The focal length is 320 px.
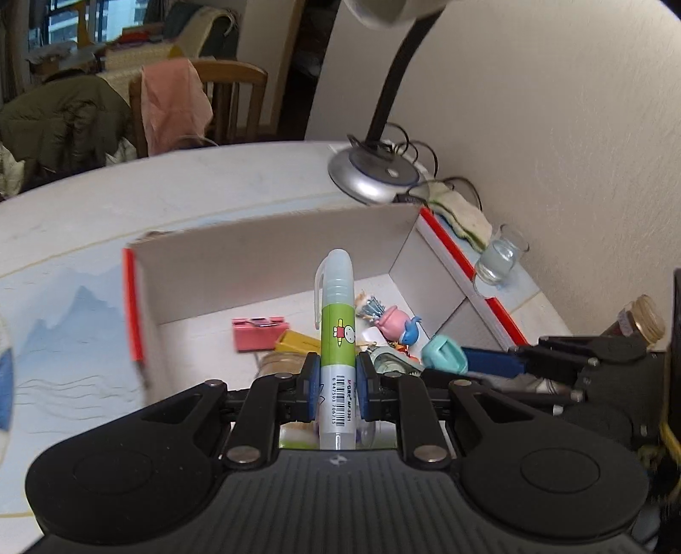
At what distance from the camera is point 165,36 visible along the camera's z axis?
189.2cm

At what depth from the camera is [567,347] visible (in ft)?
0.551

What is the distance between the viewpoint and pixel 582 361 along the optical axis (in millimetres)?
143

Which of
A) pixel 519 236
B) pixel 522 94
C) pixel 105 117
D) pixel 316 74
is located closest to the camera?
pixel 519 236

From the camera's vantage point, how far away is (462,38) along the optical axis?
0.479 m

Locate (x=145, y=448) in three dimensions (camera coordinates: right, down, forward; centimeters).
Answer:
(-4.3, 3.6, 5.5)

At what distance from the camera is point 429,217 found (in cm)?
30.6

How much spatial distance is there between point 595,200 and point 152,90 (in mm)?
1111

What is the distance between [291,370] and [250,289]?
111mm

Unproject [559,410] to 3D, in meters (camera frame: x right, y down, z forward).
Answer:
(0.105, 0.060, 0.116)

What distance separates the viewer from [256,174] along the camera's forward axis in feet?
1.506

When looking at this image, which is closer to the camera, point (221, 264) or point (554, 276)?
point (221, 264)

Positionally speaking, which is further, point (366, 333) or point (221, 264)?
point (366, 333)

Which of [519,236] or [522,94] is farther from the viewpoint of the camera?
[522,94]

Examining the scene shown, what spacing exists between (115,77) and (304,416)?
182.8 centimetres

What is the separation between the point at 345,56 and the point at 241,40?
3.644ft

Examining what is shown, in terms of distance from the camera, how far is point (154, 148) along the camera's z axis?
0.841 metres

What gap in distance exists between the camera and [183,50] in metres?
1.495

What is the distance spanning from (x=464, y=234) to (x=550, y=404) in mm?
400

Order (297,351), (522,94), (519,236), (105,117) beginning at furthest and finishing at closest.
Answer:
1. (105,117)
2. (522,94)
3. (519,236)
4. (297,351)

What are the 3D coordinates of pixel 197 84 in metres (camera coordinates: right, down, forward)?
(-0.433, -0.621, 0.780)

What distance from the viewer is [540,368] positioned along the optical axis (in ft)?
0.562

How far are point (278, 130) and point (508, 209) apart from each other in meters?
2.007
